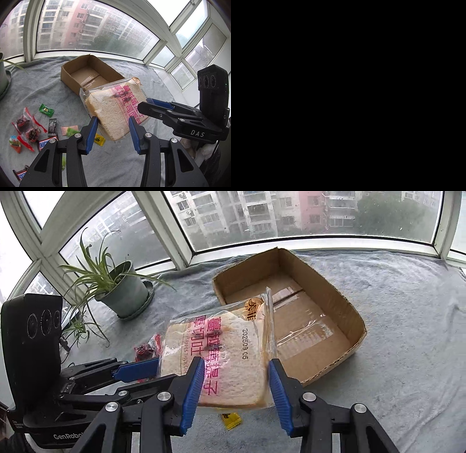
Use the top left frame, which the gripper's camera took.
I'd like to know the distance between pixel (71, 87) and the grey cloth at pixel (43, 86). Reply in plain English.
Just about 10.3 centimetres.
Need to know if pixel (170, 30) is further from the camera than the open cardboard box at pixel (92, 72). True or false?
True.
Who's farther from the camera here, the bread pack at pixel (115, 106) or the grey cloth at pixel (43, 86)? Reply in plain English.
The grey cloth, it's more distant.
Identify the one closer to the camera: pixel (122, 146) or pixel (92, 72). Reply in plain English.
Pixel (122, 146).
Pixel (102, 93) is how far from the camera? Reply in plain English.
I'd say 13.4 centimetres.
Tell me how far into the scene pixel (71, 87) sits, measured from the camera. Reply in plain English.
Roughly 27.3 centimetres.
Distance of pixel (159, 142) relative to the bread pack at pixel (115, 106)? Reply in plain English.
Close to 8.1 centimetres.
